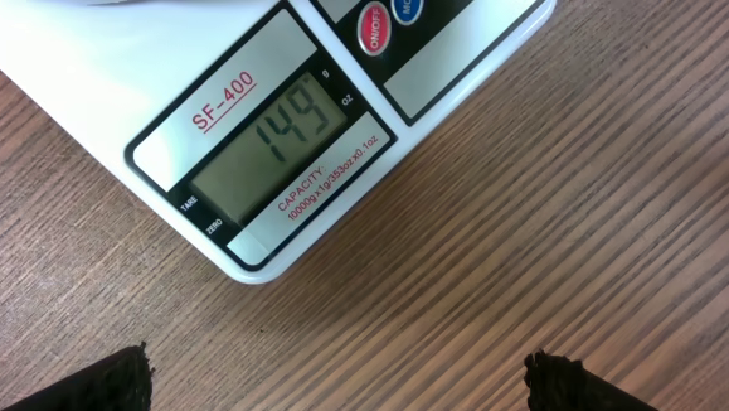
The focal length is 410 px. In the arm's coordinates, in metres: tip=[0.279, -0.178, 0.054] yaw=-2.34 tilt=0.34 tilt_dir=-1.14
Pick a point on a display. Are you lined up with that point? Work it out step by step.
Display: pixel (266, 153)
Where the gripper would land: (326, 288)
Offset right in the image: about -0.021 m
Offset up in the image: about 0.052 m
Image right, in the arm's axes = (cos(yaw), sin(yaw)) = (cos(-2.34), sin(-2.34)) = (-0.696, -0.718)
Image up, in the arm's axes = (-sin(yaw), cos(yaw)) = (0.718, -0.696)
Move = offset right * image right + offset up * image up = -0.021 * (-0.696, -0.718) + 0.052 * (0.718, -0.696) = (0.052, -0.021) m
Target = tip + move = (0.279, -0.178) + (0.052, -0.021) = (0.331, -0.199) m
Length of the move = sqrt(0.052^2 + (-0.021)^2) = 0.056 m
Lined up (within 0.02 m)? 0.056 >= 0.02, so no
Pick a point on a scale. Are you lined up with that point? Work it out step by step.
Scale: pixel (249, 105)
Where the gripper would land: (326, 288)
Offset right in the image: about -0.025 m
Offset up in the image: about 0.066 m
Image right, in the arm's axes = (cos(yaw), sin(yaw)) = (cos(-2.34), sin(-2.34)) = (-0.696, -0.718)
Image up, in the arm's axes = (-sin(yaw), cos(yaw)) = (0.718, -0.696)
Move = offset right * image right + offset up * image up = -0.025 * (-0.696, -0.718) + 0.066 * (0.718, -0.696) = (0.065, -0.028) m
Target = tip + move = (0.279, -0.178) + (0.065, -0.028) = (0.344, -0.206) m
Length of the move = sqrt(0.065^2 + (-0.028)^2) = 0.071 m
Lined up (within 0.02 m)? 0.071 >= 0.02, so no
